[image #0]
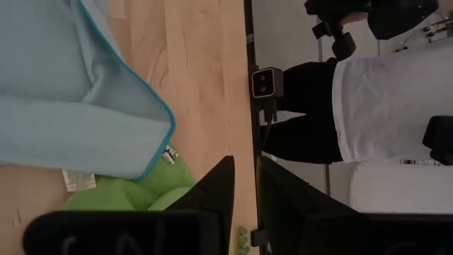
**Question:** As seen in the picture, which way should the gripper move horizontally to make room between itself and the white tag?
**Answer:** right

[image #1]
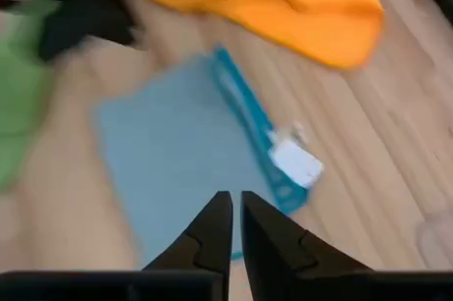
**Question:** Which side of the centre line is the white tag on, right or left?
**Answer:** right

